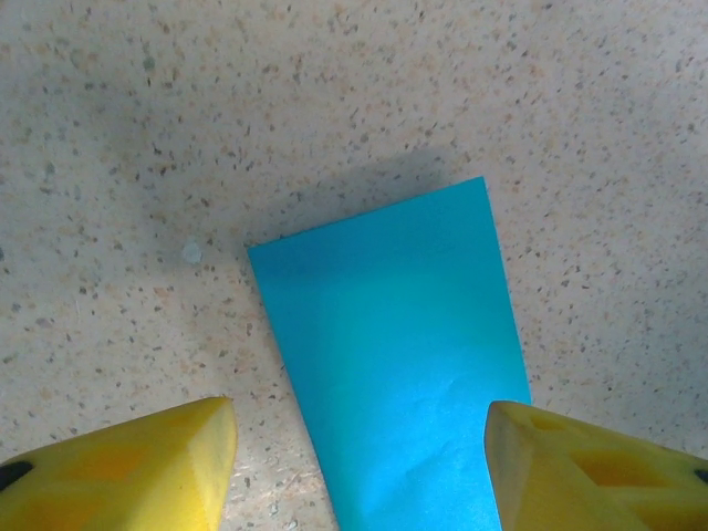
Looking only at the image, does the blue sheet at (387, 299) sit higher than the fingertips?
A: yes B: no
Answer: A: yes
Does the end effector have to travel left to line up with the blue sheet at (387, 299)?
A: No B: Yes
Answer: A: No
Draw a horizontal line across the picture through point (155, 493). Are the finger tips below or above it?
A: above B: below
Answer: A: above
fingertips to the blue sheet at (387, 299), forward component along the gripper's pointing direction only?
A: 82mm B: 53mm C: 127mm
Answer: A: 82mm
